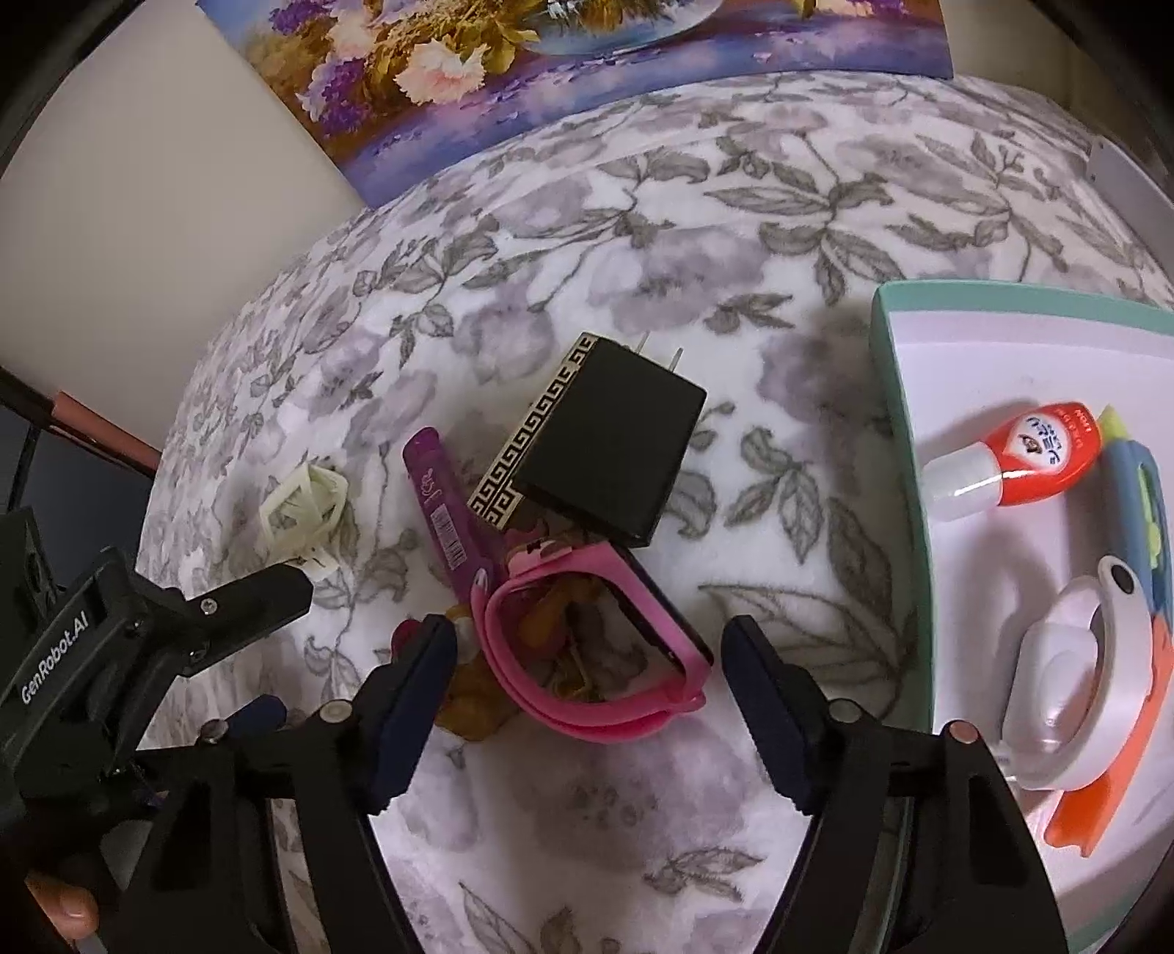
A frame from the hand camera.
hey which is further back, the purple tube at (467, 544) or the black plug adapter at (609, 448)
The purple tube
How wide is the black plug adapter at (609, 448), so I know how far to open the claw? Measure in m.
0.039 metres
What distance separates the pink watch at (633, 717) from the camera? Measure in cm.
11.1 centimetres
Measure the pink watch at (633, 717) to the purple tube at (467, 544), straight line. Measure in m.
0.087 metres
